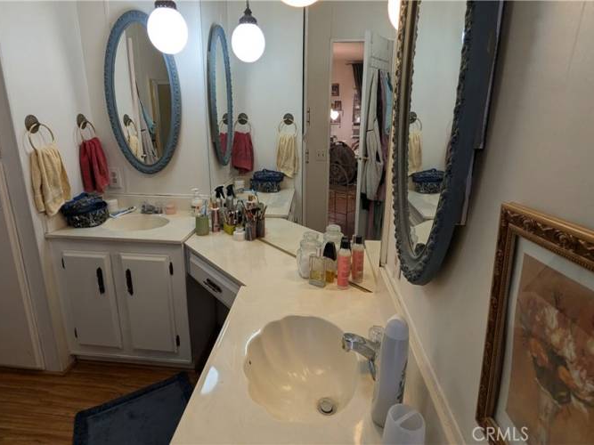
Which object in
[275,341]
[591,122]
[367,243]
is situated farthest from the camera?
[367,243]

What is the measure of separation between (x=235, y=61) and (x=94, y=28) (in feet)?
2.90

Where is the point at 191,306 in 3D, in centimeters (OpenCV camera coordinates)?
(-62, 50, 210)

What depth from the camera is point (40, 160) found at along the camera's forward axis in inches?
71.3

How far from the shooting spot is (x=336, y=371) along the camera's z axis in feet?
3.70

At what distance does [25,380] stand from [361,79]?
8.01 feet

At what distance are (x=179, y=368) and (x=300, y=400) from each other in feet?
4.56

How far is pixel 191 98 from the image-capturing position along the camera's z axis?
2140 millimetres

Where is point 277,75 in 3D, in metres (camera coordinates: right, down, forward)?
(-0.10, -0.74, 1.81)

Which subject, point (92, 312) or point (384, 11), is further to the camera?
point (92, 312)

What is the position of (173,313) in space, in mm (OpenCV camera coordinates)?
(-714, 526, 2041)

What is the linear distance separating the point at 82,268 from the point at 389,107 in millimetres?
1832

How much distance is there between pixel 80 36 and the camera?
2.08 metres

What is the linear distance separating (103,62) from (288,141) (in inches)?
50.4

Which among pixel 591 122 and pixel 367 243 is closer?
pixel 591 122

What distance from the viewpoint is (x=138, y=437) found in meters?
1.67

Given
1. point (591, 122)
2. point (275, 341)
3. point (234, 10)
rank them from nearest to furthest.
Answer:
point (591, 122)
point (275, 341)
point (234, 10)

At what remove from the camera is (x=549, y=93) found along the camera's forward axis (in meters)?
0.42

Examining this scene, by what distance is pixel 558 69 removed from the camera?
0.40 meters

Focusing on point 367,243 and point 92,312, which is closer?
point 367,243

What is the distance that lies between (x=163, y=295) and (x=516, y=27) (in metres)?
1.97

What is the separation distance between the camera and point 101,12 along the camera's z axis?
2.05m

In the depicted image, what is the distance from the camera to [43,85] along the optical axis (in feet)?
6.12
